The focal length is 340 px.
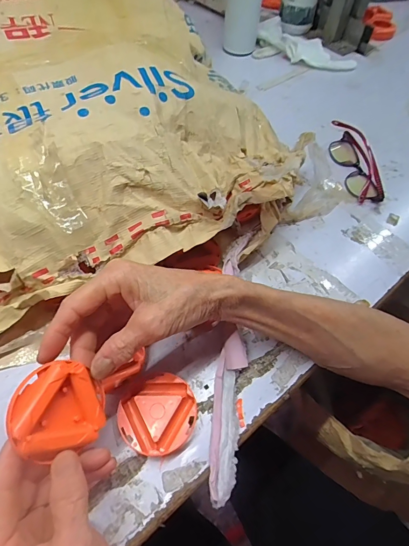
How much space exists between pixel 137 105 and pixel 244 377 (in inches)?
10.72

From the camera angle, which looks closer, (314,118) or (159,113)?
(159,113)

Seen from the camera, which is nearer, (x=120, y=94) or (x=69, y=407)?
(x=69, y=407)

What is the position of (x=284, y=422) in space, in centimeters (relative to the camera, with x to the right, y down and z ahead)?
(20.5, 38.4, 86.5)

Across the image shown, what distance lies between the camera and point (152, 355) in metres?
0.321

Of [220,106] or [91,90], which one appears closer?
[91,90]

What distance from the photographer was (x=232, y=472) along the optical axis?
0.262 metres

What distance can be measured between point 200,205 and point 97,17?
342 millimetres

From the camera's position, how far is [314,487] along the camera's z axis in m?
0.511

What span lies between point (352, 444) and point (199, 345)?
0.344 meters

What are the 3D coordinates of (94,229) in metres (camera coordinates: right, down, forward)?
(-0.099, -0.039, 0.303)

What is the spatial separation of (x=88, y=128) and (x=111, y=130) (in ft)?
0.064

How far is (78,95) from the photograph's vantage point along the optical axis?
12.65 inches

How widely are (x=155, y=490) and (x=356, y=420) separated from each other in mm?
839

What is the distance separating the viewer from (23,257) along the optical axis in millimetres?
288

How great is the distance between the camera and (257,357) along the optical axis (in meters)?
0.324

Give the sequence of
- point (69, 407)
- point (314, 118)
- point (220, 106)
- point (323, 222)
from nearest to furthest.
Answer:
1. point (69, 407)
2. point (220, 106)
3. point (323, 222)
4. point (314, 118)

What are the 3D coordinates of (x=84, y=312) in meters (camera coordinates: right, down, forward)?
(-0.085, 0.028, 0.239)

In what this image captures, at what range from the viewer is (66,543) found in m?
0.187

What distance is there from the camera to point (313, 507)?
0.495 m

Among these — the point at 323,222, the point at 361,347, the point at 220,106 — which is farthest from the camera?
the point at 323,222

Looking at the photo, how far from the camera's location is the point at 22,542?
0.191 m
